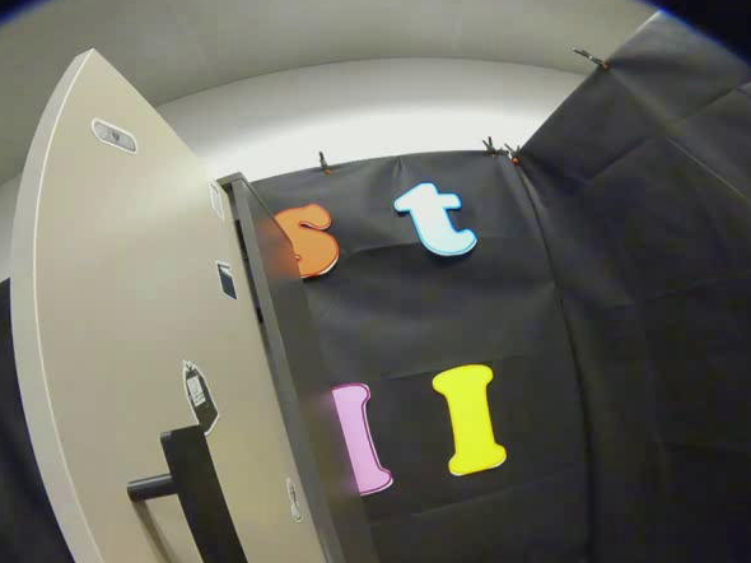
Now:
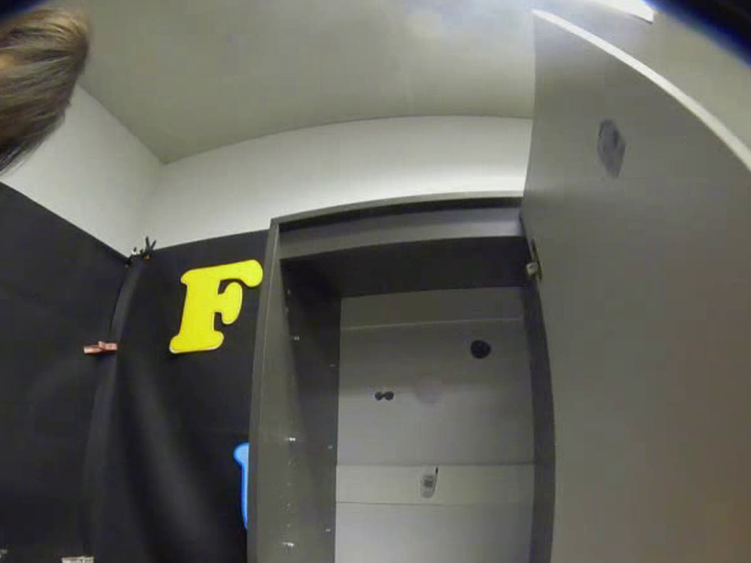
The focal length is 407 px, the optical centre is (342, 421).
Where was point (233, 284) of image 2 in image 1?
hidden
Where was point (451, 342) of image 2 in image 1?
hidden
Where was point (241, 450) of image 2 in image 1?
hidden
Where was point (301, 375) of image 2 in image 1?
hidden
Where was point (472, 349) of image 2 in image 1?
hidden
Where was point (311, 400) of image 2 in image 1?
hidden
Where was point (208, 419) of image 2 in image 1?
hidden
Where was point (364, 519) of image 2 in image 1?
hidden
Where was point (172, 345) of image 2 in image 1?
hidden
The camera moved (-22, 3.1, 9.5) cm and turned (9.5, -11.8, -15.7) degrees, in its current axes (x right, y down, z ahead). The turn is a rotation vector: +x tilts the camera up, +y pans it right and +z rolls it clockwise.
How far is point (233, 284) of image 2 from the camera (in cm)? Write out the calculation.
Match in image 1: hidden, so can't triangulate
Depth by eye ≈ 103.4 cm
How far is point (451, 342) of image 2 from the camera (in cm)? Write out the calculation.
Match in image 1: hidden, so can't triangulate
Depth by eye ≈ 70.5 cm
